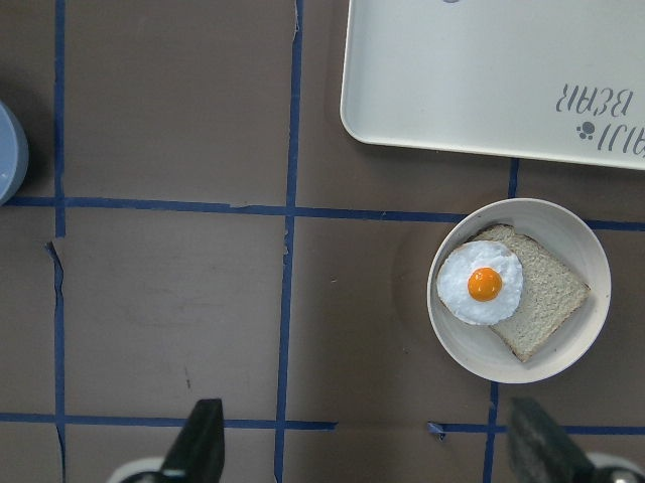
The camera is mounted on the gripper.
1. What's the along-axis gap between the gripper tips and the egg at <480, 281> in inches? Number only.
12.7
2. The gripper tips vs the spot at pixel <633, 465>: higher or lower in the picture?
higher
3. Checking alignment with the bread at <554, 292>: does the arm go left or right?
right
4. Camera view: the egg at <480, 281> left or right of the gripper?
right
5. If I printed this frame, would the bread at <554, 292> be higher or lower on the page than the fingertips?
higher
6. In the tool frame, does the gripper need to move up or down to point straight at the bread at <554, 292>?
down
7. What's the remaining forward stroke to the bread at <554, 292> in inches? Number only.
13.4
